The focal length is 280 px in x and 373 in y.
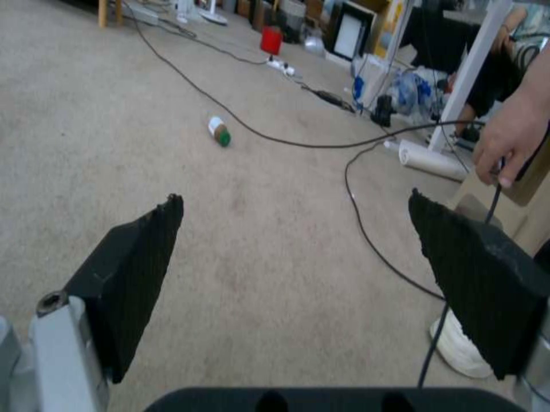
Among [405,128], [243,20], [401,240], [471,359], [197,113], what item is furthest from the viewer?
[243,20]

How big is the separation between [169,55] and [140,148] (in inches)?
34.90

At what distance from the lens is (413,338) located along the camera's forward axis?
23.69 inches

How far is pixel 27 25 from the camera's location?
118.1 centimetres

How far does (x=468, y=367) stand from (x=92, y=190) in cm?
85.3

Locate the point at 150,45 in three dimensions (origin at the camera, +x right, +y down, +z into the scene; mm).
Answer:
(-691, -663, 1535)

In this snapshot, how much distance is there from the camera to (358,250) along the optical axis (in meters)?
0.772

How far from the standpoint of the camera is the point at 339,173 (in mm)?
1099

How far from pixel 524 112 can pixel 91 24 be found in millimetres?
1814

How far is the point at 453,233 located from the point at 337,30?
3.750 m

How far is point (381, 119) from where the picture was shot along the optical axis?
189.8cm

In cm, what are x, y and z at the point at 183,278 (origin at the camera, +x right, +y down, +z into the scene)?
(-17.6, 10.7, 52.9)

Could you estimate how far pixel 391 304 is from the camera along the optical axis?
2.158 feet

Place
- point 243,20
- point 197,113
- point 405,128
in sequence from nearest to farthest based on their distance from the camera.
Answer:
point 197,113
point 405,128
point 243,20

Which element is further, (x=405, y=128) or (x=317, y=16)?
(x=317, y=16)

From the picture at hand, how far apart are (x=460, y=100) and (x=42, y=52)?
75.59 inches

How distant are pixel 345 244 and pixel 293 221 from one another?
154 millimetres

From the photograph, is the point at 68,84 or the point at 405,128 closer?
the point at 68,84

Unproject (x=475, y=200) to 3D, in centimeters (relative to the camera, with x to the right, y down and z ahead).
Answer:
(81.4, -1.1, 111.9)

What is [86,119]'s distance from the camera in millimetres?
812

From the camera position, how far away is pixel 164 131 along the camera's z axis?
2.959 ft

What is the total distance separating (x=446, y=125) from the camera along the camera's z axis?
152.1cm

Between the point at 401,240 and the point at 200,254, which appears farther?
the point at 401,240
